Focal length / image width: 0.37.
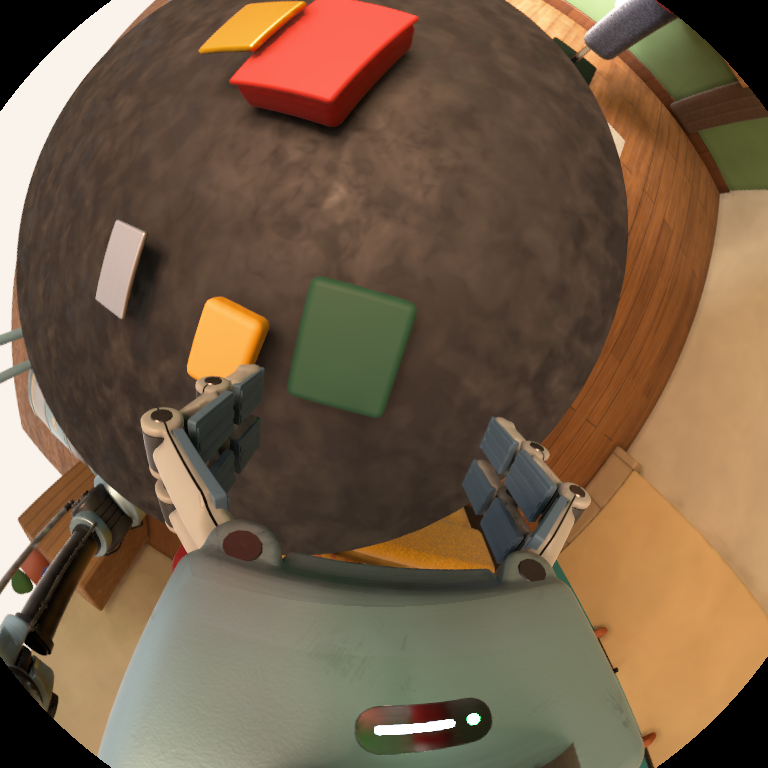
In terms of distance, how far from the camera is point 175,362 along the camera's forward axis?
0.980 ft

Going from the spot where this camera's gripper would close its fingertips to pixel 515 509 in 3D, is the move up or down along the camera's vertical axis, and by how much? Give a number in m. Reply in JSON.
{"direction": "down", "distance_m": 0.034}

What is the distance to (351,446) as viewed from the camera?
1.133ft

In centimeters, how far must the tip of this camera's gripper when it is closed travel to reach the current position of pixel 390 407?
18.4

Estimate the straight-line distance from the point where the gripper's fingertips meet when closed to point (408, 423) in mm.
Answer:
195

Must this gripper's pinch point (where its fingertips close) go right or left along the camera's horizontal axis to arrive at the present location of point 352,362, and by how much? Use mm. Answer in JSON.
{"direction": "left", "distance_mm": 25}

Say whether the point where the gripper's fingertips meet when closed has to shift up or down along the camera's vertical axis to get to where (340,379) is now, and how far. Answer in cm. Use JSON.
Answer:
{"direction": "up", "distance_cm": 3.1}

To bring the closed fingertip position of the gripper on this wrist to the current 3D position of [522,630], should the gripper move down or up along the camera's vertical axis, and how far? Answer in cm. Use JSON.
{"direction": "down", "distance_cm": 1.8}

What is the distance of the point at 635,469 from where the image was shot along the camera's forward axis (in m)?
1.18

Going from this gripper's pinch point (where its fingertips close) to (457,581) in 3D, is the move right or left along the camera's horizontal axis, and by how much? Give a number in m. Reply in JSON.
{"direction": "right", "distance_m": 0.021}

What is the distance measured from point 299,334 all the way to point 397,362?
102 mm

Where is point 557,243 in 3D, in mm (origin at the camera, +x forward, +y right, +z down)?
(268, 209, -169)

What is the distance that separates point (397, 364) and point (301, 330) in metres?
0.10

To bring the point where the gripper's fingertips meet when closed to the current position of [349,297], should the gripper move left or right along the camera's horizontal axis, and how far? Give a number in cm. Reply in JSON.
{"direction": "left", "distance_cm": 2.7}

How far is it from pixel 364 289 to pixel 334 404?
121mm

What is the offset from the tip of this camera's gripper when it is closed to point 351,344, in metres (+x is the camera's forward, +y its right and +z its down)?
(0.126, -0.026, -0.065)

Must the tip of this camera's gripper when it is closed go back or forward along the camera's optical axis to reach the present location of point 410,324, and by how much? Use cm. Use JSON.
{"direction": "forward", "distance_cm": 12.4}

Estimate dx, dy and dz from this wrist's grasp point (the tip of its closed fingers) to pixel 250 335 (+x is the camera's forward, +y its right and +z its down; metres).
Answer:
(0.092, -0.117, -0.071)

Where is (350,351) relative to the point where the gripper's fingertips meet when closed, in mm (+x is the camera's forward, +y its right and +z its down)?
(129, -27, -58)

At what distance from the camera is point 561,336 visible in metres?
0.31
